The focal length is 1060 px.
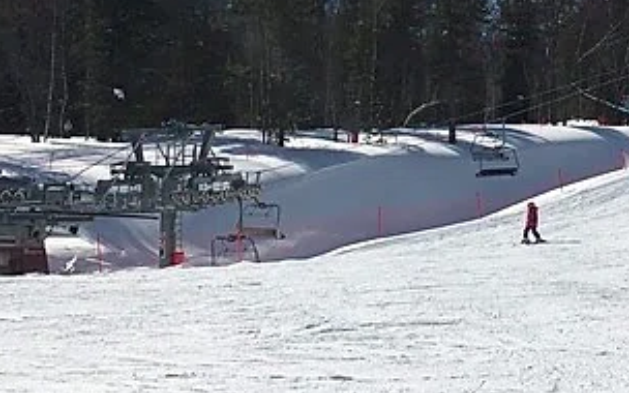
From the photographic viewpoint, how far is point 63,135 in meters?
54.7

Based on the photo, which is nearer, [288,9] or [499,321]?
[499,321]

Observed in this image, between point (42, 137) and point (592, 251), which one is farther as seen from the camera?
point (42, 137)

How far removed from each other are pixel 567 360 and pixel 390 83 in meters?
48.3

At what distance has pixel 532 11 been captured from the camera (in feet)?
181

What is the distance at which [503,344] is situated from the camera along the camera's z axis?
12.5 m

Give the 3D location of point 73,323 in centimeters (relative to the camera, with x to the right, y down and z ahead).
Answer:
(-312, 165, 1443)

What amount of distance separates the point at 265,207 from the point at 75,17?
2521 cm

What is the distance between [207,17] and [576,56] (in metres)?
23.0

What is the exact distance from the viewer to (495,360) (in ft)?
37.6

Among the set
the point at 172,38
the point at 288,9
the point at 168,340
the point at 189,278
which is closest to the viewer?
the point at 168,340

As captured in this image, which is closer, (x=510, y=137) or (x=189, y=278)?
(x=189, y=278)

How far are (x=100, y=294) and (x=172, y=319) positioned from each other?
314 cm

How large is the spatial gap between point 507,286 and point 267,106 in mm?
31082

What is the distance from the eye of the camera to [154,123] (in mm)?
51103

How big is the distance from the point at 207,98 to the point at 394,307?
1650 inches

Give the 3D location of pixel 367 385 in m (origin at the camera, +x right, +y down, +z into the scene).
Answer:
(0.52, 1.81, 10.28)

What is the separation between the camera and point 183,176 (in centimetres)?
3199

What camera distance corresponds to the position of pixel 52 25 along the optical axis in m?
55.1

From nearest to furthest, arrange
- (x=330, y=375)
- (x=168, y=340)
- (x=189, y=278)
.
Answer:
(x=330, y=375) < (x=168, y=340) < (x=189, y=278)

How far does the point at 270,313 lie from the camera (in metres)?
15.3

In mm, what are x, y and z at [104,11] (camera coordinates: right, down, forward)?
(-9713, -8661, 50333)

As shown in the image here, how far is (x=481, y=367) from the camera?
11.1 m
